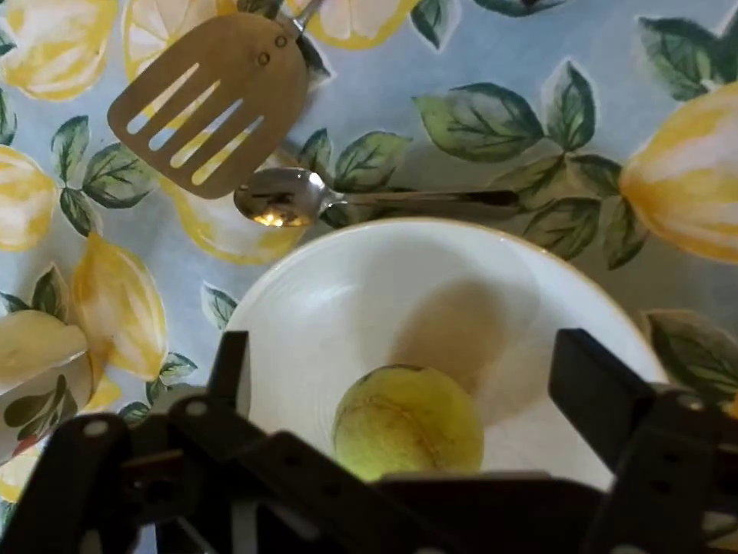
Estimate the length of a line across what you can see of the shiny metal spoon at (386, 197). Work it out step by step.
True span ≈ 12.9 cm
Edge pixels: (234, 197), (517, 197)
Span in the image = 517 - 234 = 283 px
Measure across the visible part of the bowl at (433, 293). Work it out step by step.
True span ≈ 18.5 cm
Edge pixels: (231, 319), (663, 370)
Span in the image = √((663 - 231)² + (370 - 319)²) = 435 px
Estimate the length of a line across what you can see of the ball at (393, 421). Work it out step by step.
True span ≈ 6.1 cm
Edge pixels: (333, 426), (477, 416)
Span in the image = √((477 - 333)² + (426 - 416)²) = 144 px
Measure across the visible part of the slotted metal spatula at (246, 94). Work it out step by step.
True span ≈ 6.5 cm
Edge pixels: (186, 34), (286, 134)
Span in the image = √((286 - 186)² + (134 - 34)²) = 141 px
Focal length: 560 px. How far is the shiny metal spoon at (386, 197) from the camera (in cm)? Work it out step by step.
Distance = focal length · true span / span in the image = 560 · 12.9 / 283 = 25.5 cm
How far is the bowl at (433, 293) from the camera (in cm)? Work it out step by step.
Distance = focal length · true span / span in the image = 560 · 18.5 / 435 = 23.8 cm
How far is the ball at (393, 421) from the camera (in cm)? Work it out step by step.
Distance = focal length · true span / span in the image = 560 · 6.1 / 144 = 23.7 cm
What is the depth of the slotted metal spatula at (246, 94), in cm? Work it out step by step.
Distance = focal length · true span / span in the image = 560 · 6.5 / 141 = 25.8 cm
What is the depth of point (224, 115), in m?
0.266
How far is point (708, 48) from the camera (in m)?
0.209
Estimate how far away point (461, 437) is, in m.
0.228
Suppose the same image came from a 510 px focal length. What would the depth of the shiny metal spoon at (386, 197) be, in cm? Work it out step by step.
Distance = focal length · true span / span in the image = 510 · 12.9 / 283 = 23.2 cm
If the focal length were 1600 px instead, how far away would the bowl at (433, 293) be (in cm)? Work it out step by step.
Distance = focal length · true span / span in the image = 1600 · 18.5 / 435 = 68.0 cm
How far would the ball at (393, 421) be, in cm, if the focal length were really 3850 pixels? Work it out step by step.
Distance = focal length · true span / span in the image = 3850 · 6.1 / 144 = 163.1 cm
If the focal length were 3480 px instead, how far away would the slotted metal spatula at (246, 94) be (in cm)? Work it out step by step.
Distance = focal length · true span / span in the image = 3480 · 6.5 / 141 = 160.4 cm
